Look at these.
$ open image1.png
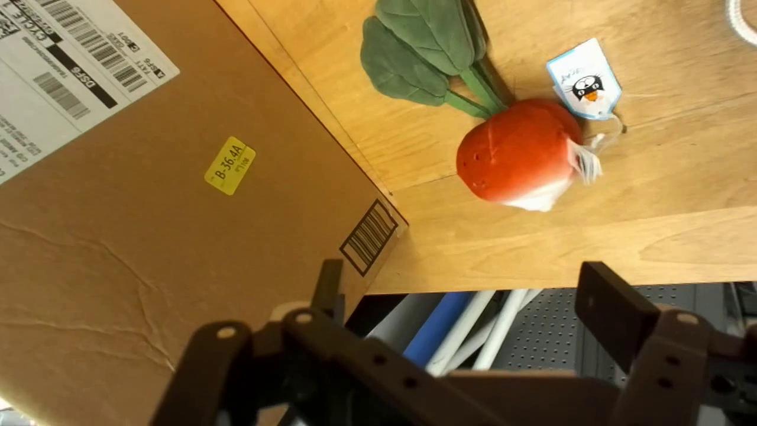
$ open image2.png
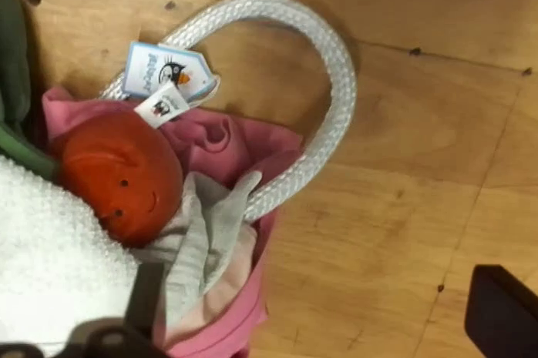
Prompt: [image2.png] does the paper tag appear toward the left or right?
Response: Left

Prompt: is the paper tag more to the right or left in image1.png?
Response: Right

